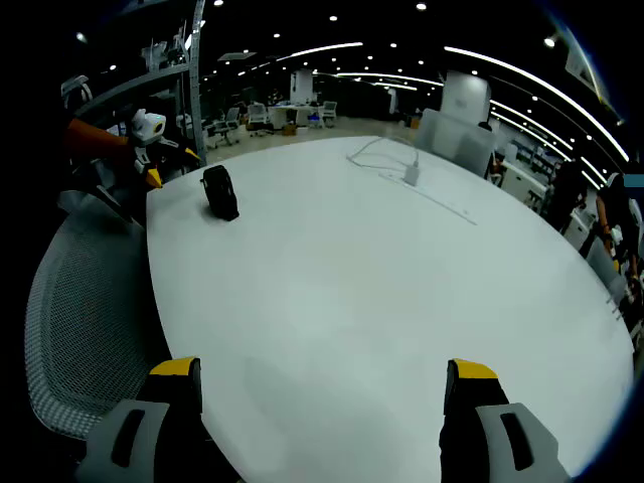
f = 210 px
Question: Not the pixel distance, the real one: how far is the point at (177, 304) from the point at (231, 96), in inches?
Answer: About 204.3 inches

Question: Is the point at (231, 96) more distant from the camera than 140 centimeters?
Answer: Yes

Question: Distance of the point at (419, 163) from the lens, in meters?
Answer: About 0.724 meters

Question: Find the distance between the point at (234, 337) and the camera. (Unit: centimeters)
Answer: About 19.7 centimeters

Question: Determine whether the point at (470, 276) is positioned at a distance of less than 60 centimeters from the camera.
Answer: Yes

